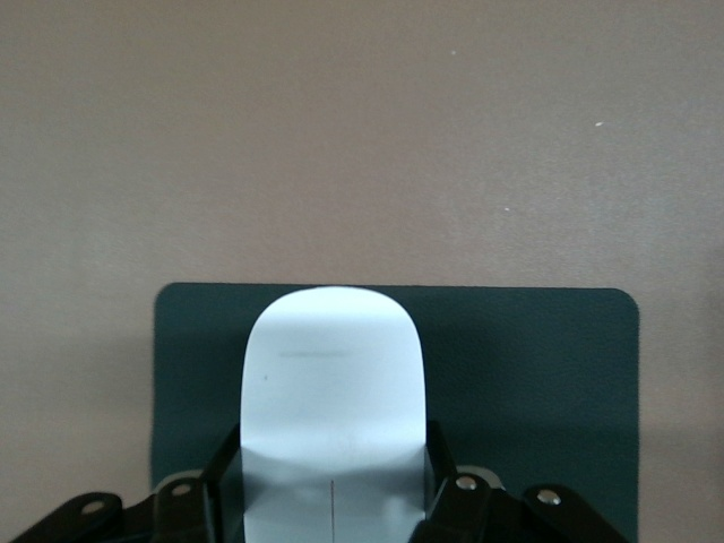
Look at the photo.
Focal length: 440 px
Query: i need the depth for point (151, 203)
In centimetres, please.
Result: Estimated at 20.0cm.
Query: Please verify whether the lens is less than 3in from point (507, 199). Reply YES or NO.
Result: NO
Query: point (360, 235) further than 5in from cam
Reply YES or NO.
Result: YES
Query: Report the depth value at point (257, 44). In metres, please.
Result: Maybe 0.194m.
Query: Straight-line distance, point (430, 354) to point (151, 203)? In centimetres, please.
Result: 14.3cm or so.
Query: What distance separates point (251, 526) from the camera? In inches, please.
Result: Approximately 5.7in.
